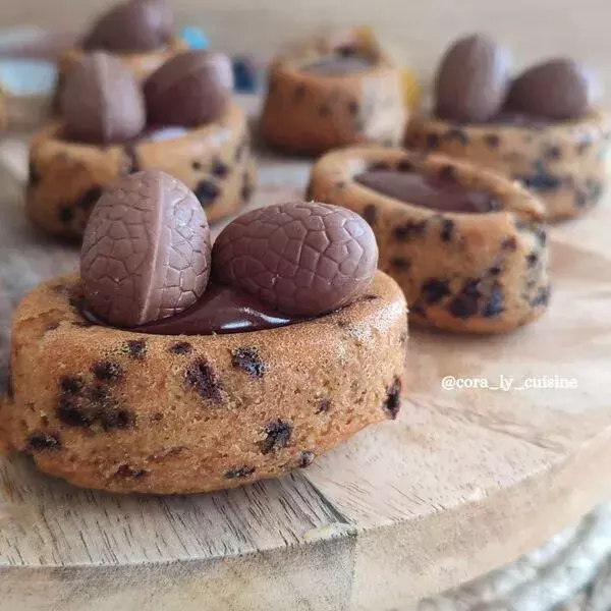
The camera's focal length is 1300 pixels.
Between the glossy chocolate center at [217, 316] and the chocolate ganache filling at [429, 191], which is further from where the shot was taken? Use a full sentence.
Of the two, the chocolate ganache filling at [429, 191] and the glossy chocolate center at [217, 316], the farther is the chocolate ganache filling.

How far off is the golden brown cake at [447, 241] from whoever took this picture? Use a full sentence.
By my estimate, the golden brown cake at [447, 241] is 30.2 centimetres from the camera.

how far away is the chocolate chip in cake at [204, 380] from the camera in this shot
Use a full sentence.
The estimated depth of the chocolate chip in cake at [204, 380] from the camera is 23.8 centimetres.

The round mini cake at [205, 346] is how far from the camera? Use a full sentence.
Seen from the camera, the round mini cake at [205, 346] lies at a depth of 24.0 centimetres.

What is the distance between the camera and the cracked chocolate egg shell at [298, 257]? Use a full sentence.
Looking through the camera, the cracked chocolate egg shell at [298, 257] is about 24.9 centimetres away.

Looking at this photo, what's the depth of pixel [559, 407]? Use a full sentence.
From where the picture was taken, pixel [559, 407] is about 28.2 centimetres away.

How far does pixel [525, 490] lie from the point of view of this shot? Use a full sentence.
Relative to the camera, pixel [525, 490] sits at a depth of 25.8 centimetres.

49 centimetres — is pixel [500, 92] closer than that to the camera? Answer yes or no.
Yes

